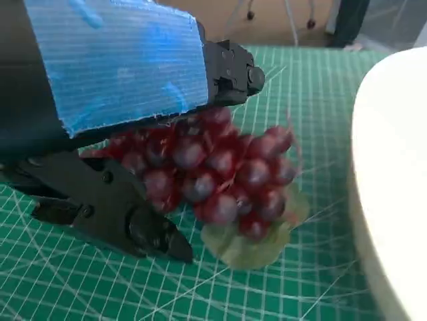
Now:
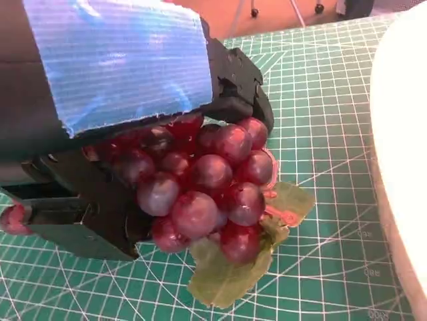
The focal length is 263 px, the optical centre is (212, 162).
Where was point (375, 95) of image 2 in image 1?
[355, 117]
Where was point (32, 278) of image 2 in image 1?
[55, 232]
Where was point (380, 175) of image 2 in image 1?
[353, 170]
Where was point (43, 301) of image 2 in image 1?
[67, 251]
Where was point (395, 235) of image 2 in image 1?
[358, 207]
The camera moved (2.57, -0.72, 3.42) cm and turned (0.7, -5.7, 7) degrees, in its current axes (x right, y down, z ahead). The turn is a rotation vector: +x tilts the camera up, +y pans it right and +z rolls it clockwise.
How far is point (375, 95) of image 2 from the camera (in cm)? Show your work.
In image 1: (355, 117)
Lens distortion: small
With the camera's turn undone = (355, 117) rotated by (-0.7, 5.7, -7) degrees = (384, 98)
Disparity in x = 384 - 375 = 9 px, too small to triangulate
Depth by eye ≈ 9.4 cm
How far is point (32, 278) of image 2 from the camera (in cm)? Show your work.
In image 1: (55, 232)
Lens distortion: small
With the camera's turn undone = (55, 232) rotated by (-0.7, 5.7, -7) degrees = (97, 248)
Disparity in x = 97 - 32 = 65 px
Pixels from centre = 97 - 212 = -115 px
Depth = (focal length × move right - pixels from centre × move ahead) / disparity = (263 × 2.57 - (-115) × 3.42) / 65 = (675.91 - (-393.3)) / 65 = 1069.21 / 65 = 16.4 cm
